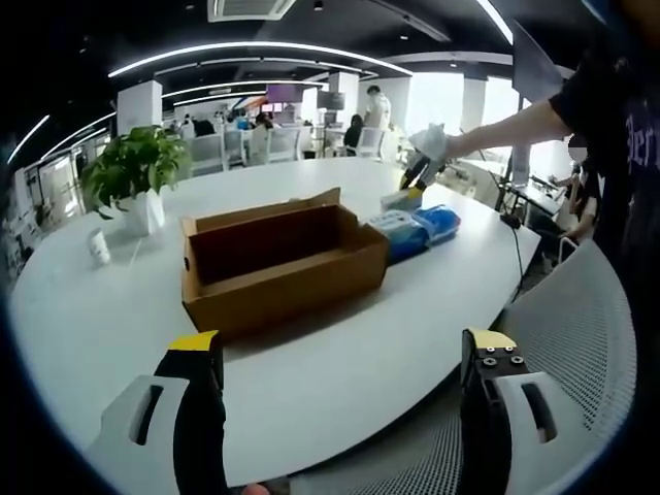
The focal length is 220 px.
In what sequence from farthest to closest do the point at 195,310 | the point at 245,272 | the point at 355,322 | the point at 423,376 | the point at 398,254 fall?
1. the point at 398,254
2. the point at 245,272
3. the point at 355,322
4. the point at 423,376
5. the point at 195,310

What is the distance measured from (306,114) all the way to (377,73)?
2528mm

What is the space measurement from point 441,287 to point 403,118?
19.543ft

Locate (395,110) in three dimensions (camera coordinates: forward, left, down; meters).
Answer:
(5.165, -1.552, -3.564)

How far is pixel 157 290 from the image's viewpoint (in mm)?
295

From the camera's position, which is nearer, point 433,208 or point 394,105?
point 433,208

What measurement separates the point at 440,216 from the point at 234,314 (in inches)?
18.94

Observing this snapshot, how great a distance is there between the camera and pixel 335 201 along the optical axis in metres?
0.447

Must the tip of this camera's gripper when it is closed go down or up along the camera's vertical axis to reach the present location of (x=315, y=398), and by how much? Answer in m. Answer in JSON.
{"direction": "down", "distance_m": 0.127}

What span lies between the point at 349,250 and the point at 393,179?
24.78 inches

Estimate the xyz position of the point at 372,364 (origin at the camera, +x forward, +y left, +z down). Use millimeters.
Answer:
(238, -41, 155)

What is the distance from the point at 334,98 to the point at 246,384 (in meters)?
4.215

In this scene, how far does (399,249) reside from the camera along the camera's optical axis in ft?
1.380

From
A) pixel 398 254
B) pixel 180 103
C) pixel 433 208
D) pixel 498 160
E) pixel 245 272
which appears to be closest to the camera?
pixel 245 272

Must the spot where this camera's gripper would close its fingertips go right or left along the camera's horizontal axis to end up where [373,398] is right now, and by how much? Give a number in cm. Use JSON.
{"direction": "right", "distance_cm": 4.2}

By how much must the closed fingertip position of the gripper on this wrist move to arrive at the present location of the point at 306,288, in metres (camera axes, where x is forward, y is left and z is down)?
(0.147, 0.039, 0.011)

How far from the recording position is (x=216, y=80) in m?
4.334

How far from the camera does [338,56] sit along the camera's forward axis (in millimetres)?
4102

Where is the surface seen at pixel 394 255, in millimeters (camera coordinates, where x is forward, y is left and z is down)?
(420, -108, 31)

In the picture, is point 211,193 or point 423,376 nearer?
point 423,376

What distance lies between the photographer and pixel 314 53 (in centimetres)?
387.0

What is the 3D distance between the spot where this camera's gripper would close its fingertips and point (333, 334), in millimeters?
170

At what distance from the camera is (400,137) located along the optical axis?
4448 mm

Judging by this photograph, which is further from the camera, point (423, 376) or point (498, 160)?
point (498, 160)

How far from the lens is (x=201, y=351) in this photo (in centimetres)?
7.7

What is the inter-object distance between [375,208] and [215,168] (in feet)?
7.355

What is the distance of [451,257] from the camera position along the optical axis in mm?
445
